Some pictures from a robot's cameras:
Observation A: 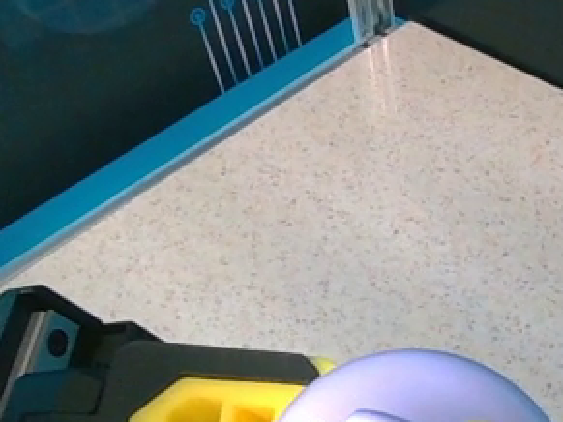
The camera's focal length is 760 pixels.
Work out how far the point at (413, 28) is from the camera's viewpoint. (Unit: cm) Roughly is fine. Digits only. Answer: 86
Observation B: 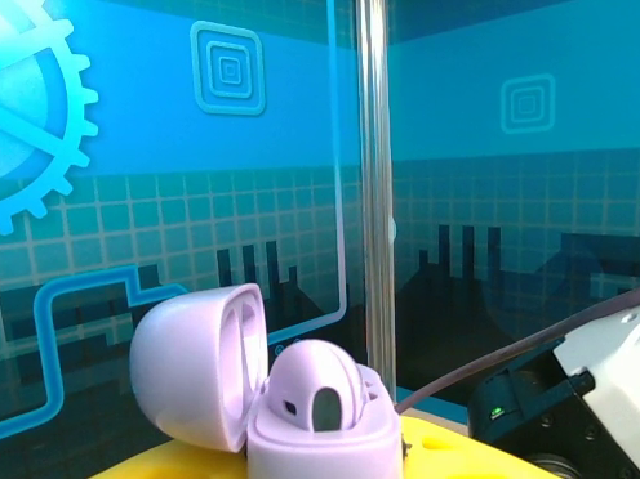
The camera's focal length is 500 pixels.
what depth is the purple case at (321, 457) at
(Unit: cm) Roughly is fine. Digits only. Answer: 6
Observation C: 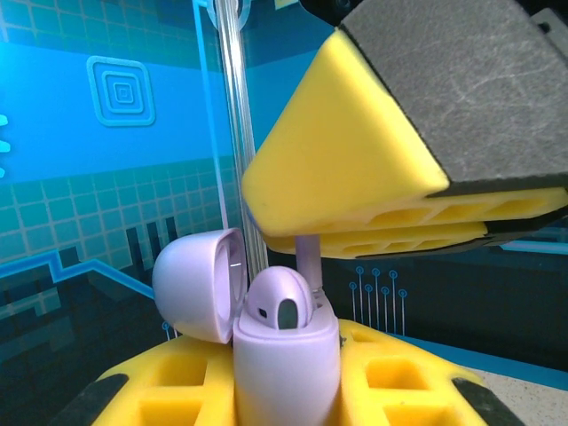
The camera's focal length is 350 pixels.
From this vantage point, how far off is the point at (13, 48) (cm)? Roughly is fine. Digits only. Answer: 48
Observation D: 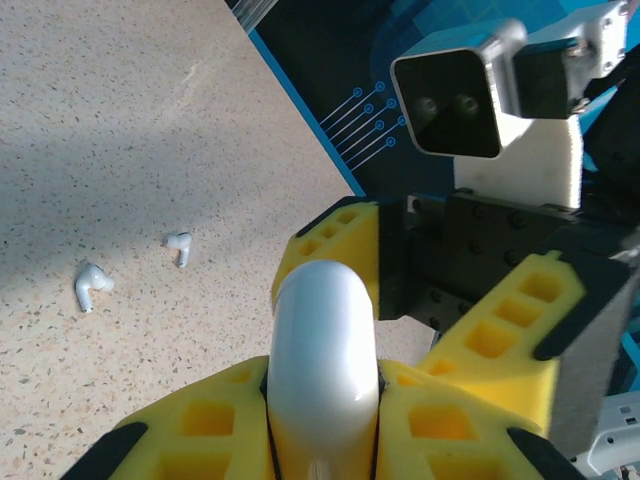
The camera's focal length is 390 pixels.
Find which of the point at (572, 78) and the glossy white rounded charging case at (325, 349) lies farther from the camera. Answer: point at (572, 78)
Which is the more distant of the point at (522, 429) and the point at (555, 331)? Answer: point at (555, 331)
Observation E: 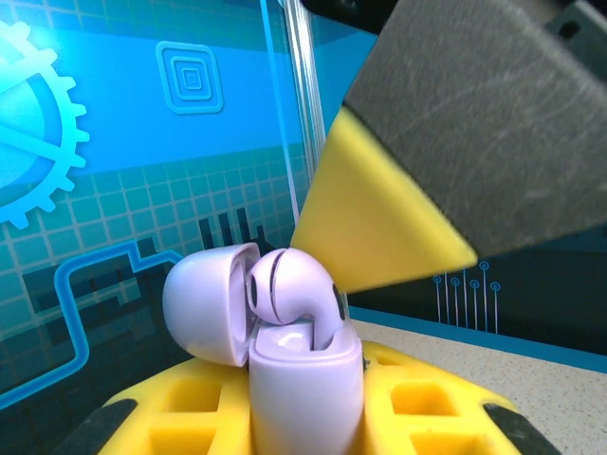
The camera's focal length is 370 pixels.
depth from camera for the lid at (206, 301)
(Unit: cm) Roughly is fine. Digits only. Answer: 6
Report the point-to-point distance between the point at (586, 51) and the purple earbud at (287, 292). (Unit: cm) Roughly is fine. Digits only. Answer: 6
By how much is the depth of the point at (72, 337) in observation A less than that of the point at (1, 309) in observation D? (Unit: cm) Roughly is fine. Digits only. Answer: 5
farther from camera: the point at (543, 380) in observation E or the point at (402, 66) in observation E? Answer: point at (543, 380) in observation E
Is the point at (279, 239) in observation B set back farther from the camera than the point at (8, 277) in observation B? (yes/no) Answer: yes
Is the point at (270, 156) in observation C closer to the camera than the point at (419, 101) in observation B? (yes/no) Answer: yes
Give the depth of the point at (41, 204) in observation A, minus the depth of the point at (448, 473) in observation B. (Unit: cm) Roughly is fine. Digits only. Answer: 71
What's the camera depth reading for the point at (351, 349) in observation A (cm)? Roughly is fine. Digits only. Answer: 57
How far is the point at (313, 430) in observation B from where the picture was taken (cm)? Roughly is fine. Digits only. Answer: 6
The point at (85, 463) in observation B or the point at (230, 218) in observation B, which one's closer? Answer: point at (85, 463) in observation B
